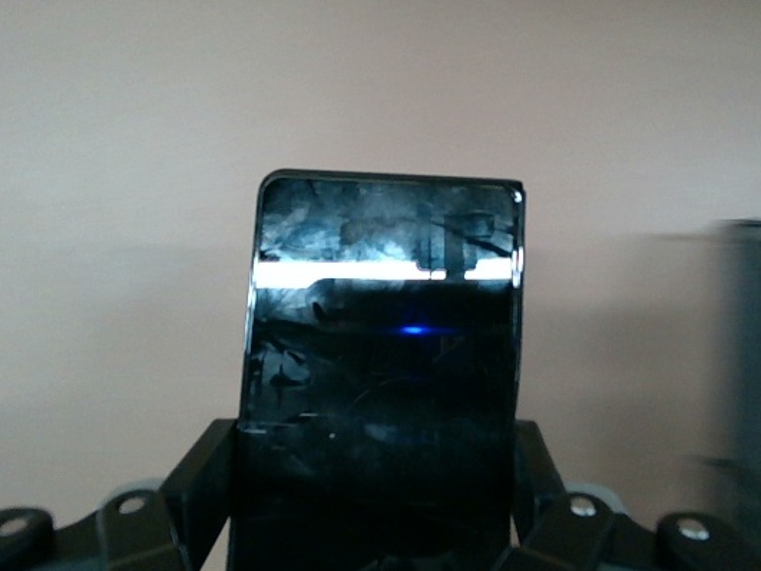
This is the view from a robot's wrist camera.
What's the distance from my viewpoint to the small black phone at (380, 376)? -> 5.7 in
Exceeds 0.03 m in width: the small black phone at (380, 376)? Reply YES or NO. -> YES
